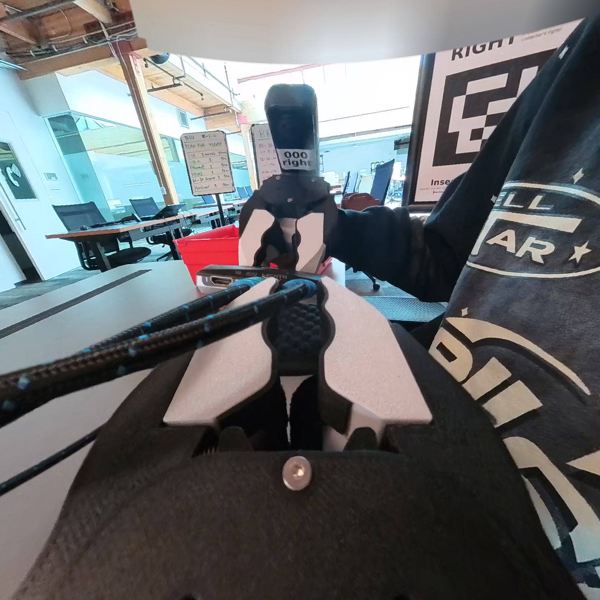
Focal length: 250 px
Please report the distance between the lens and the point at 264,151. Use cm. Don't use digits.
Answer: one hundred forty-one centimetres
The point at 383,299 is how far from the camera? Use cm. Don't use digits.
Answer: forty-nine centimetres
Camera-to-point at 27,339 range? Use cm. Don't use digits.
Answer: forty-one centimetres
What's the distance between the point at 27,339 and the point at 522,337? Use cm. Don't use digits.
Answer: sixty-three centimetres
what is distance between the point at 30,584 and the point at 383,299
Use cm. Don't use digits.
Answer: forty-nine centimetres
Estimate, in the real 3D scene, the distance from the point at 553,588 to the point at 264,151. Use cm. Don't use digits.
Answer: one hundred sixty-five centimetres
Along the optical axis, what's the offset from the point at 553,588 to the point at 522,337? Use cm. Don't use digits.
Answer: eleven centimetres
Which sits closer to the camera, the point at 210,355 or the point at 30,584, in this frame?
Answer: the point at 30,584
